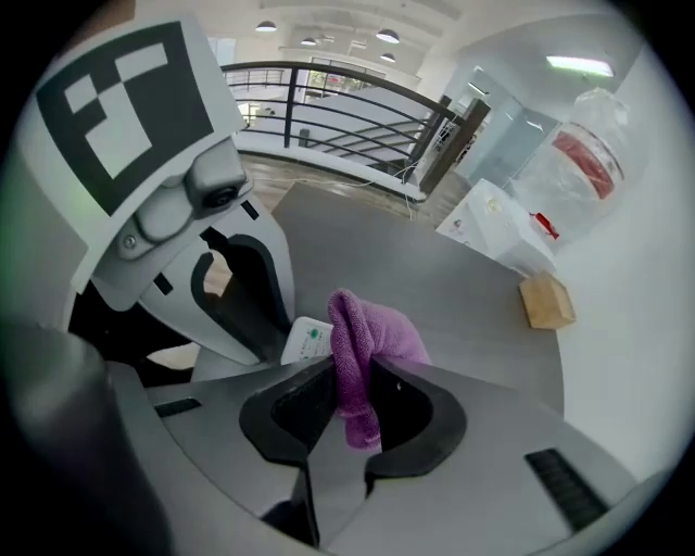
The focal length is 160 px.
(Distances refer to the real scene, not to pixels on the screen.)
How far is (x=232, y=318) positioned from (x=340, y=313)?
0.115 metres

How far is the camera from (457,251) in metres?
0.291

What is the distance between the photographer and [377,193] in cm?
175.8

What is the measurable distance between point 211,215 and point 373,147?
252.4 cm

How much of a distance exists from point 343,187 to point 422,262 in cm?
171.1

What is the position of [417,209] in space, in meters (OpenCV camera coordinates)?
(0.767, -0.822, 1.839)

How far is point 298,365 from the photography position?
3.38 inches

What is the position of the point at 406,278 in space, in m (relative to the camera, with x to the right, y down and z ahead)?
(0.072, 0.003, 0.221)

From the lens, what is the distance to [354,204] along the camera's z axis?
10.45 inches

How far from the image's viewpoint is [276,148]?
160.5 centimetres

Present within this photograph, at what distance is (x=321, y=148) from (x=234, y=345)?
254.6 cm

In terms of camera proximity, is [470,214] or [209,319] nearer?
[209,319]

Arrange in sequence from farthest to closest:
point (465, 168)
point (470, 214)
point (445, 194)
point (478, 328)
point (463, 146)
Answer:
point (465, 168) → point (445, 194) → point (463, 146) → point (470, 214) → point (478, 328)

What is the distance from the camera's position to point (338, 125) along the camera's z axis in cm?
175.3

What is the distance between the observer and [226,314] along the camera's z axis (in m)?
0.137

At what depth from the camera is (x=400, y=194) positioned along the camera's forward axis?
1.799 m

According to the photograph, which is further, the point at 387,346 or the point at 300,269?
the point at 300,269

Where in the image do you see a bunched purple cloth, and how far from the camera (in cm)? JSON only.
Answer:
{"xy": [369, 341], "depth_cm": 10.2}
